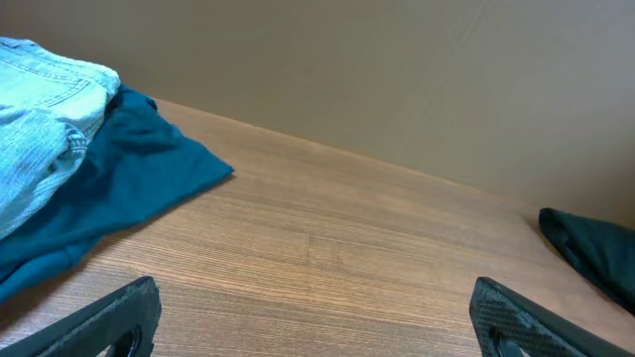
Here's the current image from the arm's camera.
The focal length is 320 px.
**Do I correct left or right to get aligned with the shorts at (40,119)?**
I'd say left.

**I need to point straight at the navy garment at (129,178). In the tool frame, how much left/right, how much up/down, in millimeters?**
You'd move 204 mm left and 79 mm down.

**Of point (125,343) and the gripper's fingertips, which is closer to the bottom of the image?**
Point (125,343) is closer to the bottom edge than the gripper's fingertips.

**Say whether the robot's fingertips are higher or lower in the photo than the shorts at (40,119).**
The robot's fingertips are lower in the photo.

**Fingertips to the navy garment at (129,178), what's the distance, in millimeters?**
Roughly 324 mm.

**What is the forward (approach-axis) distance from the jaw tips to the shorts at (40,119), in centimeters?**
21.2 cm or so.

